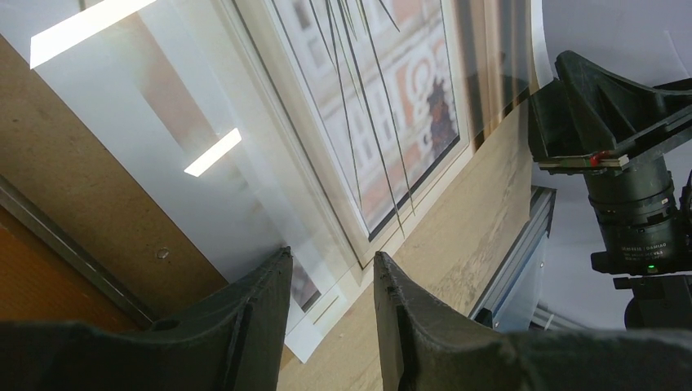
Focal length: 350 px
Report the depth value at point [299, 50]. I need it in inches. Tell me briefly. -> The depth of point [299, 50] is 5.1 inches.
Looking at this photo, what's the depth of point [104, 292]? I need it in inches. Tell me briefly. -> The estimated depth of point [104, 292] from the camera is 4.1 inches.
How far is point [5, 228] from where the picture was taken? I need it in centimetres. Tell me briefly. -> The distance between the lens and point [5, 228] is 8.4 centimetres.
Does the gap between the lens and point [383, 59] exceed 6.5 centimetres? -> yes
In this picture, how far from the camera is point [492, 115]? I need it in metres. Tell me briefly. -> The distance from the camera to point [492, 115] is 0.265 metres.
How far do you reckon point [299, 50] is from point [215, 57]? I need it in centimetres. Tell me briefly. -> Straight-line distance, point [299, 50] to point [215, 57]: 3.3 centimetres.
